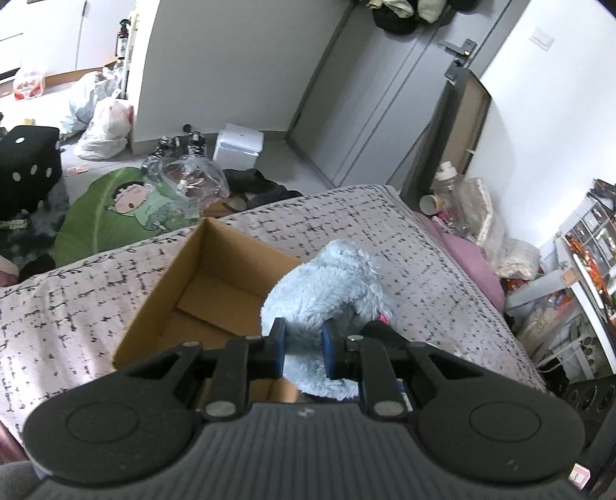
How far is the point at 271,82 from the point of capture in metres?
1.247

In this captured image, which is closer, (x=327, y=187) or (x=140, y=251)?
(x=140, y=251)

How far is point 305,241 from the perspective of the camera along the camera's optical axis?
0.482 meters

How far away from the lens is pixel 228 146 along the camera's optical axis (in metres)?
1.166

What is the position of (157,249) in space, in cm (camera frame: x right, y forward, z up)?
(-20.2, 35.5, 1.0)

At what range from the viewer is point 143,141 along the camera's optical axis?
3.492 feet

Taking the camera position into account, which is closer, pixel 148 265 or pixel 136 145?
pixel 148 265

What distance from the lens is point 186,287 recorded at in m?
0.338

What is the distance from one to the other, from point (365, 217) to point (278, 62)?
3.526ft

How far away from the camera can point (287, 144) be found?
163.6 centimetres

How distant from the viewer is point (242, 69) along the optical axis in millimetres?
1090

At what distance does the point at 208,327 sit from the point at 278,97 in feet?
4.586

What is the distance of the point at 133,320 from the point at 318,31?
1.499 m

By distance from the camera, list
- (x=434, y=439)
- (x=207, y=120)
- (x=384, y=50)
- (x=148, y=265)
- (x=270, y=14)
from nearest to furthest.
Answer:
(x=434, y=439)
(x=148, y=265)
(x=270, y=14)
(x=384, y=50)
(x=207, y=120)

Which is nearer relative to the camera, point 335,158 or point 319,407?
point 319,407

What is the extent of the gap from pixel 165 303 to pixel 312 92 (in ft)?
4.921

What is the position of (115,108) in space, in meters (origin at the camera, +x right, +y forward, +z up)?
(-0.778, 0.865, 0.610)

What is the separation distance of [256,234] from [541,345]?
102.3 cm

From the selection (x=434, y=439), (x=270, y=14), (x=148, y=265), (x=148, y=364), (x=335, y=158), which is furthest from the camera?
(x=335, y=158)

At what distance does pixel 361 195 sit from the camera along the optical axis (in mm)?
637

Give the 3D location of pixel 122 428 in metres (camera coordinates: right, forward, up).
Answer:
(-0.042, 0.047, -0.039)

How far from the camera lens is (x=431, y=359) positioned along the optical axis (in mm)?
89

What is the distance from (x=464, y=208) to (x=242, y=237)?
0.738 m
